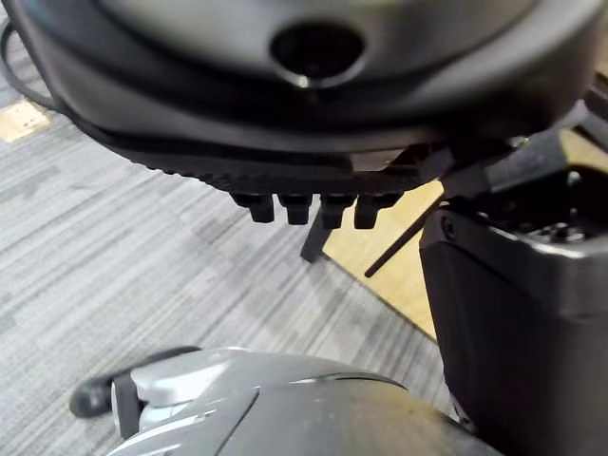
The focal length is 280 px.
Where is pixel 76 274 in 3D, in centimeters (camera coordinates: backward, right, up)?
(-59.5, -50.5, -6.3)

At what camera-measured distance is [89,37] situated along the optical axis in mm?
39

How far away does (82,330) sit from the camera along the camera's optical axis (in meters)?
0.552

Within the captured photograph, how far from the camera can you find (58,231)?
2.054 ft

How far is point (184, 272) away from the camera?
641 mm

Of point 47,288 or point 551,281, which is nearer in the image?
point 551,281

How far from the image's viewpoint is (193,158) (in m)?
0.061

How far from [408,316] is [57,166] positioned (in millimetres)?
937

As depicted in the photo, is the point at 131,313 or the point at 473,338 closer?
the point at 473,338

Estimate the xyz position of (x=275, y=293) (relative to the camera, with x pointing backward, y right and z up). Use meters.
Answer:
(-0.661, -0.097, -0.115)

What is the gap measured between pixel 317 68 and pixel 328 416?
3.21 inches

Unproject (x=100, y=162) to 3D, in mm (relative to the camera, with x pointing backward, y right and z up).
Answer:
(-720, -551, 207)

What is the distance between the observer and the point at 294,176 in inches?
2.86

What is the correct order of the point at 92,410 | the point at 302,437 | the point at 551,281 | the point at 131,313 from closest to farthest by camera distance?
1. the point at 551,281
2. the point at 302,437
3. the point at 92,410
4. the point at 131,313

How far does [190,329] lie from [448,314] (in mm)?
620

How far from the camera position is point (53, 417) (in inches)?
19.07

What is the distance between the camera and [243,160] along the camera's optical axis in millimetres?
61

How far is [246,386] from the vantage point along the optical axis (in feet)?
0.527

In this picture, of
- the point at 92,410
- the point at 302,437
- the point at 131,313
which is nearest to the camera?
the point at 302,437

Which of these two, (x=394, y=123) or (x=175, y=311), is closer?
(x=394, y=123)

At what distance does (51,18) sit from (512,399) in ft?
0.339

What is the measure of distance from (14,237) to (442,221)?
867 millimetres

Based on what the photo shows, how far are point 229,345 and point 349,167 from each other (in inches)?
23.84
